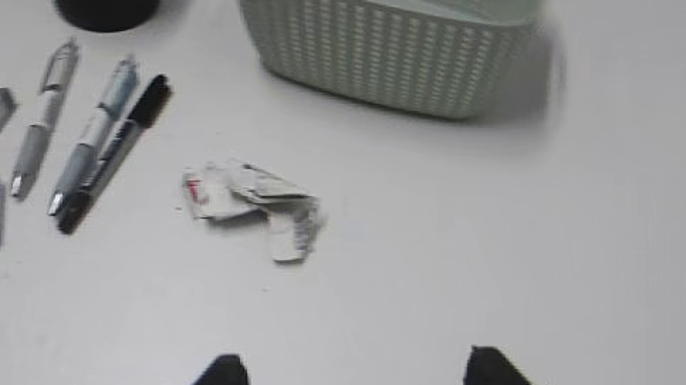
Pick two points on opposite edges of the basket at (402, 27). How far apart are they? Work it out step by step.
Physical span ≈ 18.5 cm
Opposite edges: (249, 31), (533, 31)
Span in the image = 533 - 249 = 284 px
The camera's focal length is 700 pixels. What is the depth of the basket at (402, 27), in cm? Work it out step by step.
Distance from the camera = focal length · physical span / span in the image = 700 · 18.5 / 284 = 45.6 cm
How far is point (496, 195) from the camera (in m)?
0.454
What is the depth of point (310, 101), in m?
0.490
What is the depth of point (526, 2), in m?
0.493
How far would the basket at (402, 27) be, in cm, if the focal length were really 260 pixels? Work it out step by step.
Distance from the camera = focal length · physical span / span in the image = 260 · 18.5 / 284 = 16.9 cm
